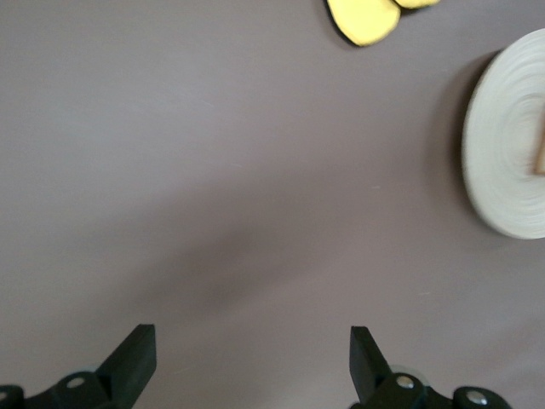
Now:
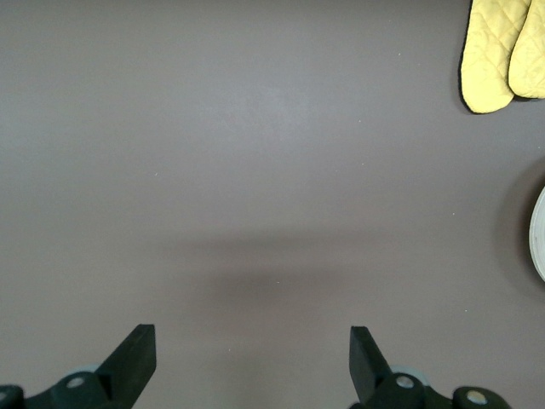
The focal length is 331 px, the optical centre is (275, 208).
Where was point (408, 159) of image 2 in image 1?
[296, 137]
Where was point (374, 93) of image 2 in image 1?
[213, 54]
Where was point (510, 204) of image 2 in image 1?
[434, 151]
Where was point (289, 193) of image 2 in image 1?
[142, 246]
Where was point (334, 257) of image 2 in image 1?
[244, 305]
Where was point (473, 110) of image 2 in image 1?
[356, 42]
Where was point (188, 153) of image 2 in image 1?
out of view
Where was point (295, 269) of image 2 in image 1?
[196, 343]
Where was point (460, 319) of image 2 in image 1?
[420, 307]
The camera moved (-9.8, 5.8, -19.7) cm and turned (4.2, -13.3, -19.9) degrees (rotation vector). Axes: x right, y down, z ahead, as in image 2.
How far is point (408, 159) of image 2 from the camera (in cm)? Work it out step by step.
Same point in image 1: (296, 137)
Lens distortion: small
With the camera's turn undone = (296, 137) rotated by (-4.2, 13.3, 19.9) degrees = (394, 184)
Disparity in y = 184 - 159 = 25 px
Pixels from centre = 184 - 208 = -24 px
Depth = (focal length * move down - pixels from centre * move ahead) / disparity = (331 * 5.8 - (-24) * (-19.7)) / 25 = (1919.8 - 472.8) / 25 = 1447 / 25 = 57.9 cm
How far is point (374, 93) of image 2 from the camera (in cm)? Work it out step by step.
Same point in image 1: (213, 54)
Lens distortion: small
With the camera's turn undone = (213, 54) rotated by (-4.2, 13.3, 19.9) degrees = (340, 84)
Disparity in x = 340 - 374 = -34 px
Pixels from centre = 340 - 275 = 65 px
Depth = (focal length * move right - pixels from centre * move ahead) / disparity = (331 * (-9.8) - 65 * (-19.7)) / (-34) = (-3243.8 - (-1280.5)) / (-34) = -1963.3 / (-34) = 57.7 cm
